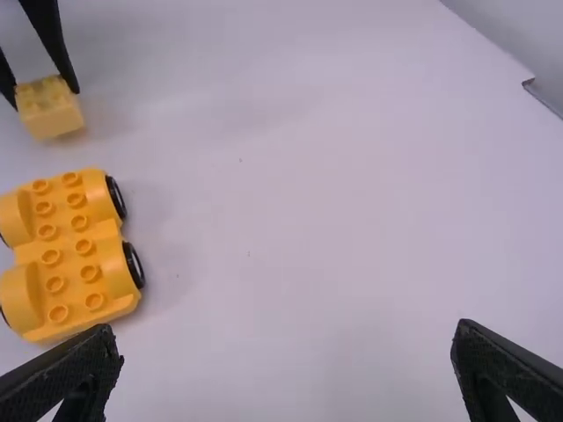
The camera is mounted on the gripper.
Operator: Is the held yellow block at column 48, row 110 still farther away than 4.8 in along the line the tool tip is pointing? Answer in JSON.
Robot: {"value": true}
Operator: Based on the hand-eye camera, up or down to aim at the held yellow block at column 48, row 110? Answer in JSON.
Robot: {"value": "up"}
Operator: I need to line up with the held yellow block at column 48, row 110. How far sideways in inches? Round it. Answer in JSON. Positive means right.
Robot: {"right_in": -6}
